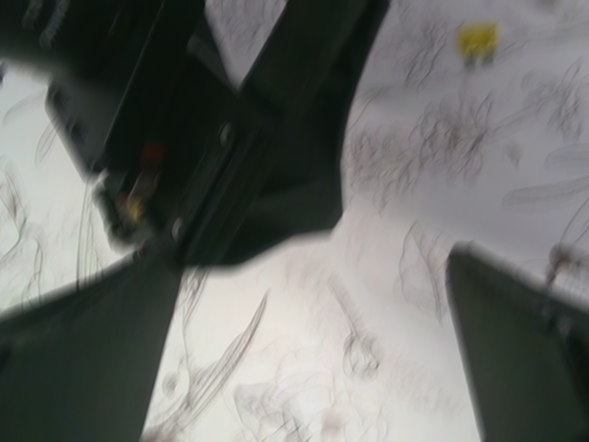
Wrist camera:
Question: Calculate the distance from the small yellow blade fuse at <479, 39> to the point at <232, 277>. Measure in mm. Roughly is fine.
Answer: 184 millimeters

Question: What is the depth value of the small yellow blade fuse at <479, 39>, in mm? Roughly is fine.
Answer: 241 millimeters

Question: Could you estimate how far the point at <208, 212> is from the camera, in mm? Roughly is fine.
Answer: 126 millimeters

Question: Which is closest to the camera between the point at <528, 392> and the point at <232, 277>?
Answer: the point at <528, 392>

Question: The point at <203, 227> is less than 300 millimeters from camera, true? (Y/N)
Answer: Y

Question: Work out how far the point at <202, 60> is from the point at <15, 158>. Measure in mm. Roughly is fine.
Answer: 216 millimeters

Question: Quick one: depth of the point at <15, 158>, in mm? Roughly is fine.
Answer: 294 millimeters

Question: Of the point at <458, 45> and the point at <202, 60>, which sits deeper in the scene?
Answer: the point at <458, 45>

